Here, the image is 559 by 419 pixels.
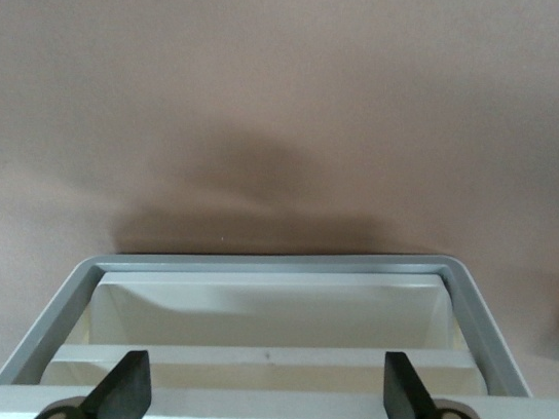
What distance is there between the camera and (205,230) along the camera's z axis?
0.298 meters

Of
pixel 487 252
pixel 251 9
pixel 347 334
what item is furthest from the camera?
pixel 347 334

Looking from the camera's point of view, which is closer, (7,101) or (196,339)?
(7,101)

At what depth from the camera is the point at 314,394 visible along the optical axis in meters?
0.171

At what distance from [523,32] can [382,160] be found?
10.0cm

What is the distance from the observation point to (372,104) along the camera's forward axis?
237 mm

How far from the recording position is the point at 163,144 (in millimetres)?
263

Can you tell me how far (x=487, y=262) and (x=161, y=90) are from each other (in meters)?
0.257

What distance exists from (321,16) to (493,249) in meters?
0.200

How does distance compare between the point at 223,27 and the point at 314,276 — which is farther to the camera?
the point at 314,276

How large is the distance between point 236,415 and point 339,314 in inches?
5.95

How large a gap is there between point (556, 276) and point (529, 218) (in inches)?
2.51

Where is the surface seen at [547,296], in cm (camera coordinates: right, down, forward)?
(21.1, 6.8, 30.2)

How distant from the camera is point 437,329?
28.3 cm

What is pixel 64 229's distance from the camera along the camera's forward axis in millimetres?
309

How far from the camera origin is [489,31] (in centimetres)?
21.0

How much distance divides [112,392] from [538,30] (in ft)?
0.840

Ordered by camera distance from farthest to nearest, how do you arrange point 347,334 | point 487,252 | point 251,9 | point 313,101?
point 347,334 → point 487,252 → point 313,101 → point 251,9

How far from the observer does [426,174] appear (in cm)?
25.7

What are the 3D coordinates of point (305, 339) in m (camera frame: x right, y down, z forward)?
(0.021, 0.106, 0.319)

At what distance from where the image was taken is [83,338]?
0.894ft

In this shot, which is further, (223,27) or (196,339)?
(196,339)

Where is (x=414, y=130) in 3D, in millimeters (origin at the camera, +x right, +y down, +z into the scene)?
(83, -48, 243)
